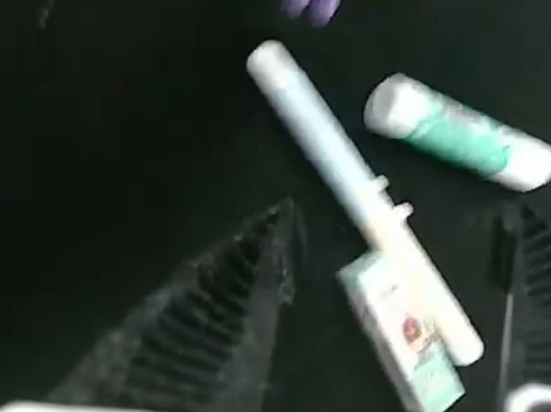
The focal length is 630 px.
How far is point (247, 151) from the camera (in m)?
0.217
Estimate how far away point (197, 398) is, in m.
0.084
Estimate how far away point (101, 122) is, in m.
0.194
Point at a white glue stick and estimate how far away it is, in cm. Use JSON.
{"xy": [404, 109], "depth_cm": 23.5}
